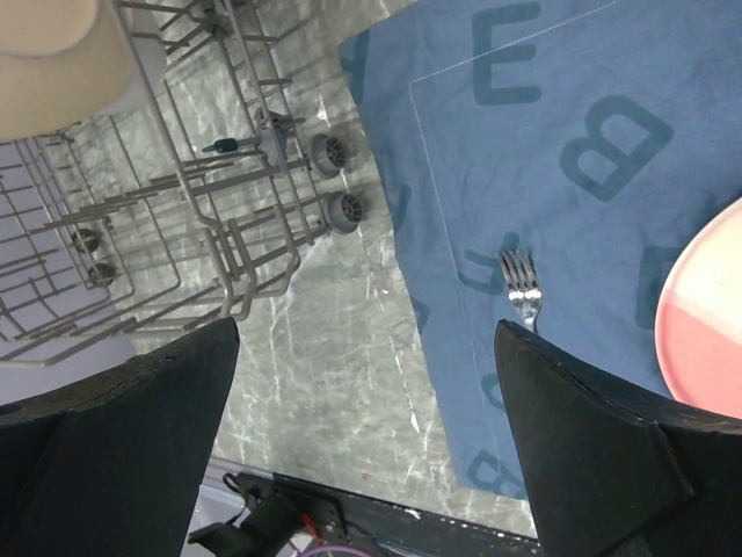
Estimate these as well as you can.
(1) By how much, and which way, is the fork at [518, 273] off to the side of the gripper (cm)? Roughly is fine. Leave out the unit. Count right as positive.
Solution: +11
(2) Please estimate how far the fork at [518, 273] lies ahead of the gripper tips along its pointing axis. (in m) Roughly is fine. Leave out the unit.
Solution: 0.13
